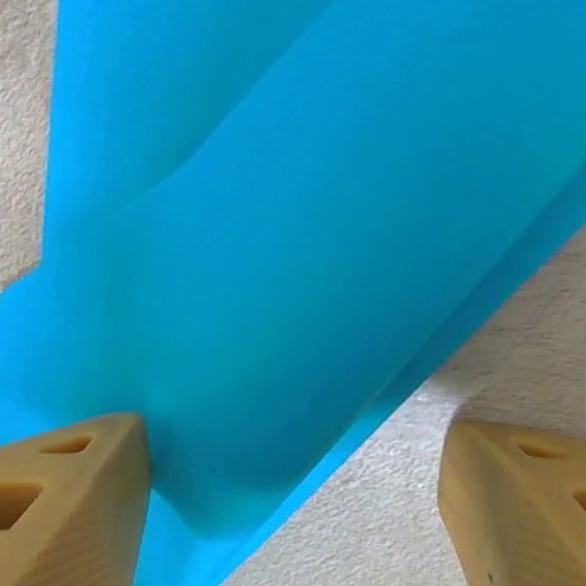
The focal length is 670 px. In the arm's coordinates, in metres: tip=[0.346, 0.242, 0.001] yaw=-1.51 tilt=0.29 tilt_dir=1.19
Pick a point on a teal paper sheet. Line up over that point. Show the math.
Teal paper sheet: at (326, 146)
Going straight down, the gripper lands at: (309, 441)
Offset right in the image ≈ 0.003 m
Offset up in the image ≈ 0.044 m
Image right, in the arm's axes = (cos(yaw), sin(yaw)) = (cos(-1.51), sin(-1.51)) = (0.061, -0.998)
Image up, in the arm's axes = (-sin(yaw), cos(yaw)) = (0.998, 0.061)
Move = offset right · image right + offset up · image up = 0.003 · (0.061, -0.998) + 0.044 · (0.998, 0.061) = (0.044, 0.000) m
Goal = tip + move = (0.346, 0.242) + (0.044, 0.000) = (0.390, 0.242) m
Distance to move = √(0.044² + 0.000²) = 0.044 m
Already lined up (within 0.02 m)? 0.044 ≥ 0.02, so no
